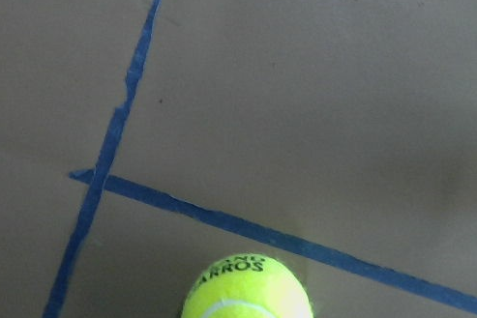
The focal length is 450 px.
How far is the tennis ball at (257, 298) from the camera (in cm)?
23.2
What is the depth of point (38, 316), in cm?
27.2
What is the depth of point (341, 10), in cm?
28.1
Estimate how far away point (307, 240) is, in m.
0.27
